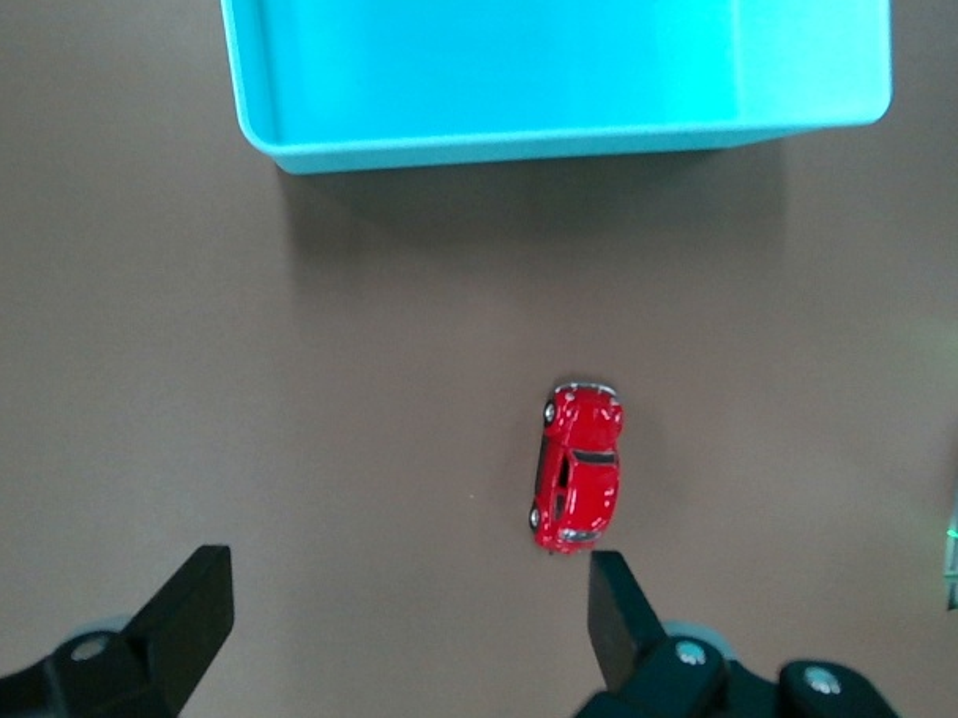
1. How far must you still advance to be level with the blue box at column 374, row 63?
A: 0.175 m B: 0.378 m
A
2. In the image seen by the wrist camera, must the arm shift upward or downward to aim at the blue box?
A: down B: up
B
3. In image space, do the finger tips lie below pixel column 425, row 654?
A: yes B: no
B
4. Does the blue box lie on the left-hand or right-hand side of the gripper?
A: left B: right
A
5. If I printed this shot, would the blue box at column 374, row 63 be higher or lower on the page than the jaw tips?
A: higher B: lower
A
